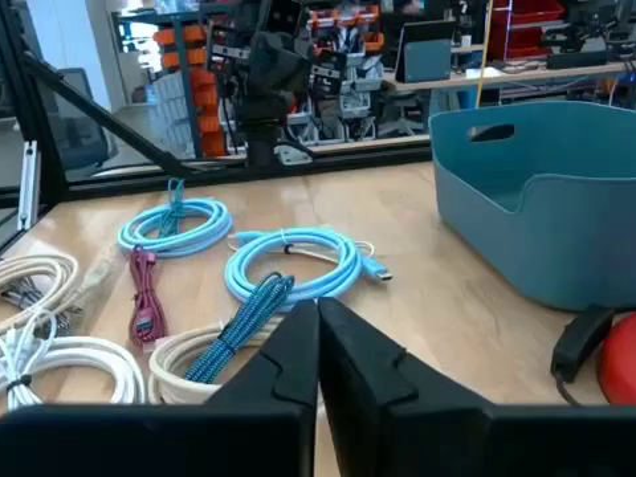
Operator question: is the teal bin at (566, 194) to the gripper's left in this view?
a. No b. Yes

a

What's the remaining forward stroke to the teal bin at (566, 194)?
a. 33 cm b. 19 cm

b

